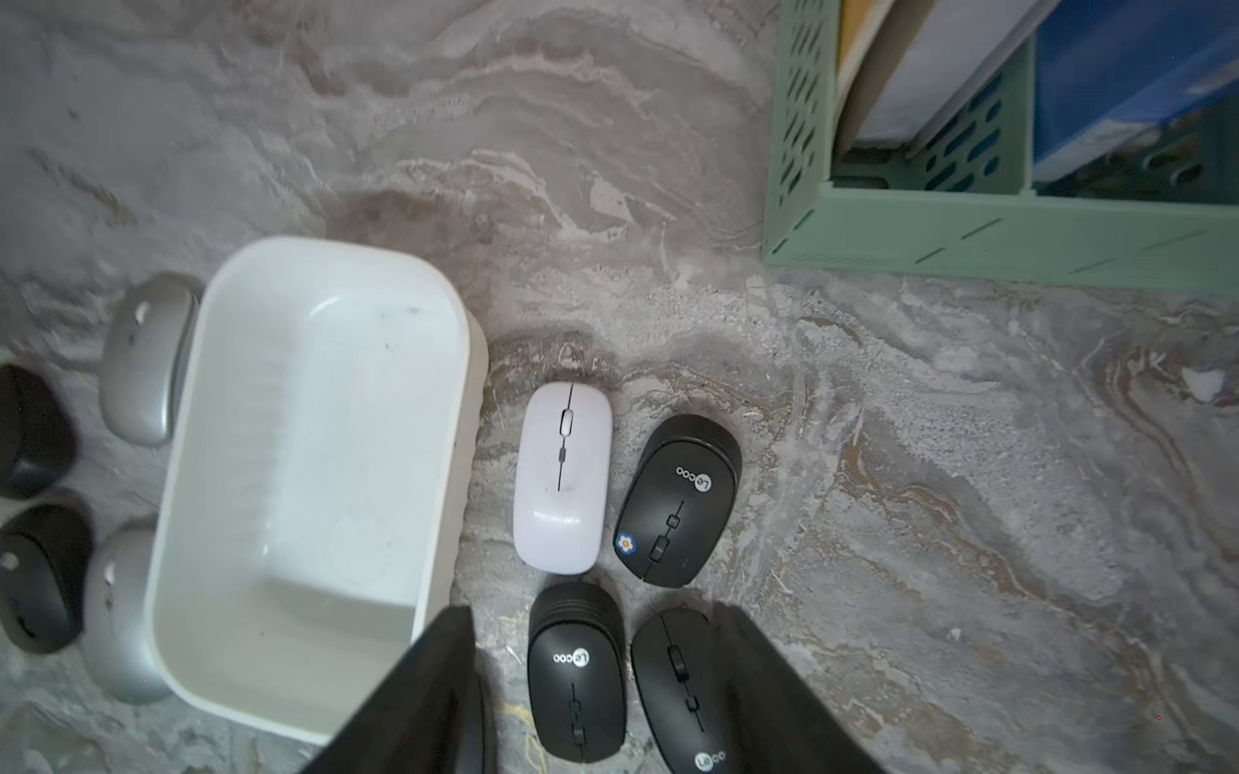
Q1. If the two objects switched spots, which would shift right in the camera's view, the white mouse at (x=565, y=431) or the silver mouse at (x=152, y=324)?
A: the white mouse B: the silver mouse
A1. B

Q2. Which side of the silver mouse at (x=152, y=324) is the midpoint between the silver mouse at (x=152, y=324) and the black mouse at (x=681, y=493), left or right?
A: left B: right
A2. B

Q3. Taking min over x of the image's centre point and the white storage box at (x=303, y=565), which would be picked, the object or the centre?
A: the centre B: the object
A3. B

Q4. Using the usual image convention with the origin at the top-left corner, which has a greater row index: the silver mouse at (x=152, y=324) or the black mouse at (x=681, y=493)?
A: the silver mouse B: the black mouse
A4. B

